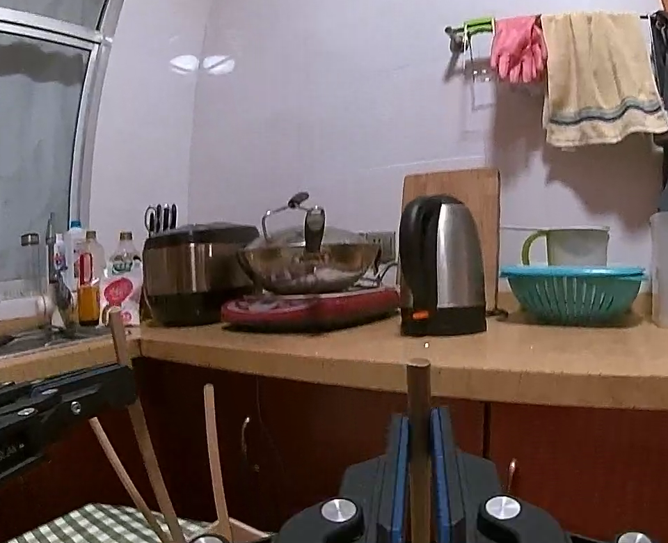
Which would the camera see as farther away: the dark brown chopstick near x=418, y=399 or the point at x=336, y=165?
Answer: Of the dark brown chopstick near x=418, y=399 and the point at x=336, y=165, the camera is farther from the point at x=336, y=165.
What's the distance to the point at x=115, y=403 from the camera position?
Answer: Relative to the camera, the point at x=115, y=403 sits at a depth of 17.3 centimeters.
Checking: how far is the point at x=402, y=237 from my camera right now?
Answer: The image puts the point at x=402, y=237 at a depth of 66.0 centimeters.
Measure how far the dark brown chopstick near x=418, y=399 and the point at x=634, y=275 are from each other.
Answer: Measured in 3D, the distance from the dark brown chopstick near x=418, y=399 to the point at x=634, y=275 is 67.8 centimeters.
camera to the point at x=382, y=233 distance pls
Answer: Measured from the camera, the point at x=382, y=233 is 115.1 centimeters away.
